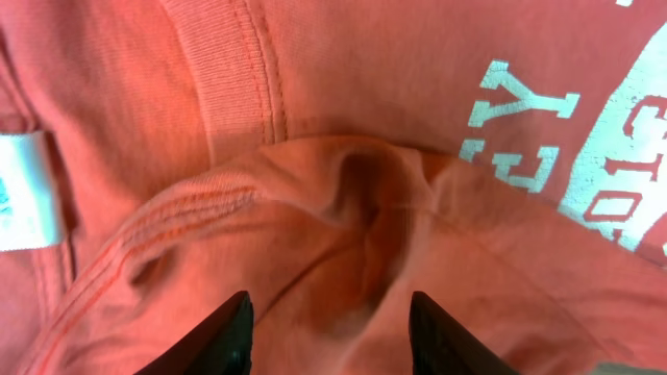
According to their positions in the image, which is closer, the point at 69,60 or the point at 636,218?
the point at 69,60

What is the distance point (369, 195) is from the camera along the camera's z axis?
4.50 inches

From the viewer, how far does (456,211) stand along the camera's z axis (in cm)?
12.4

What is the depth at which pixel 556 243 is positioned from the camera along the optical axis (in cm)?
14.2

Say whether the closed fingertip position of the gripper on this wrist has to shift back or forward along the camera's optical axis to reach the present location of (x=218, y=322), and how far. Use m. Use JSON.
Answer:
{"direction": "back", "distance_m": 0.022}

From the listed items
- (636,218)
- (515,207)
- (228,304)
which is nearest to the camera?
(228,304)

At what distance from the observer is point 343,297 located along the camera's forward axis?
12.3 cm

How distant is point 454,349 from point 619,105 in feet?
0.400

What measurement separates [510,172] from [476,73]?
42 mm

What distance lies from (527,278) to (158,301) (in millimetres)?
146

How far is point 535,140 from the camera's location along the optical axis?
0.124 metres

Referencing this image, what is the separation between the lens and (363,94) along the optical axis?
4.09 inches

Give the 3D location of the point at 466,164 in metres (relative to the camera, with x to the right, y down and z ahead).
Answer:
(0.046, -0.009, 0.119)

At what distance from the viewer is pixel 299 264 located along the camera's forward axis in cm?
11.7

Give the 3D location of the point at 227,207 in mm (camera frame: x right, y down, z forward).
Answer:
(-32, 6, 101)

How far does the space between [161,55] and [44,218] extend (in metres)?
0.059

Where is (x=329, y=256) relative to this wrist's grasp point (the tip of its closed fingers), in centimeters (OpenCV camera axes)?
(-0.1, -1.0, 2.5)

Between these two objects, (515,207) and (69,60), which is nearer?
(69,60)

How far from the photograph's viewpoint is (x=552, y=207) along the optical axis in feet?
0.456

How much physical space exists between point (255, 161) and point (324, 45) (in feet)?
0.127

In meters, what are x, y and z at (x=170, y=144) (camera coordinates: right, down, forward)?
(-0.048, -0.013, 0.099)

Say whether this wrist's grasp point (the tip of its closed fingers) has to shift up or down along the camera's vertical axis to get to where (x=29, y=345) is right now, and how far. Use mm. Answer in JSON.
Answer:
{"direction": "down", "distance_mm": 21}

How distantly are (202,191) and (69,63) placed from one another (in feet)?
0.150

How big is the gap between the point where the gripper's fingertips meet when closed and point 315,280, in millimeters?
26

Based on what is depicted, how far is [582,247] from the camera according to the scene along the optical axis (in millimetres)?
147

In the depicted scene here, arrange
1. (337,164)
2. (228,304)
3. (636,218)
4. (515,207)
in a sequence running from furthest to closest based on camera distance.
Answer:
(636,218)
(515,207)
(337,164)
(228,304)

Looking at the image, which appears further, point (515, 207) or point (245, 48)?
point (515, 207)
